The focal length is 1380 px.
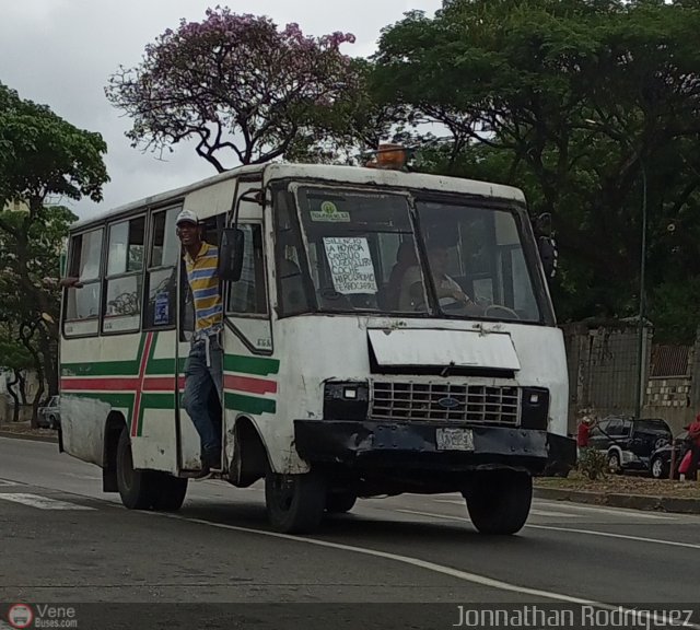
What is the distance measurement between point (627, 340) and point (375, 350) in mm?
27697

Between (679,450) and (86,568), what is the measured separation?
22.6 metres

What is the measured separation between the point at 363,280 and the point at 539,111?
2171 cm

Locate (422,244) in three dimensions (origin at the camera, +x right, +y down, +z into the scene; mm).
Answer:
(581, -564, 11062)

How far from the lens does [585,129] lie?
33.9m

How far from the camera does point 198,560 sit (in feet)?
29.8

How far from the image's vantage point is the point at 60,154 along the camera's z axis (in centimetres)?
3850

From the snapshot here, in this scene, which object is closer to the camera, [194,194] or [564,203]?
[194,194]

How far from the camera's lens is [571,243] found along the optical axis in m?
35.0

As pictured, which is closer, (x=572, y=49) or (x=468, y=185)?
(x=468, y=185)

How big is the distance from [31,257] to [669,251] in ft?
78.3

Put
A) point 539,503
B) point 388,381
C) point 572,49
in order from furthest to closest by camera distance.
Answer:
point 572,49 → point 539,503 → point 388,381

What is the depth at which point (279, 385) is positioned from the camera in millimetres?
10469

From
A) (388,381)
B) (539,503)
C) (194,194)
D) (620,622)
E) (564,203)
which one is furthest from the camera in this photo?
(564,203)

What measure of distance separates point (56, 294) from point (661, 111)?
75.3 ft

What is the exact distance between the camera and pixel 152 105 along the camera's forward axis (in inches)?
1243

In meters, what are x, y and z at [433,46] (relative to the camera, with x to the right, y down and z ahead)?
(1.90, -6.09, 31.42)

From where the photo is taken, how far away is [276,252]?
1077 cm

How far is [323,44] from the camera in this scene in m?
31.5

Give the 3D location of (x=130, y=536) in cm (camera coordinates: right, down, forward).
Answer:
(-166, 168, 1050)

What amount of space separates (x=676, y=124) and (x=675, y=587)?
24.4 metres

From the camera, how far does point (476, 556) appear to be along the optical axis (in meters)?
9.88

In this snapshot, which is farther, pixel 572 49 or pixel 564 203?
pixel 564 203
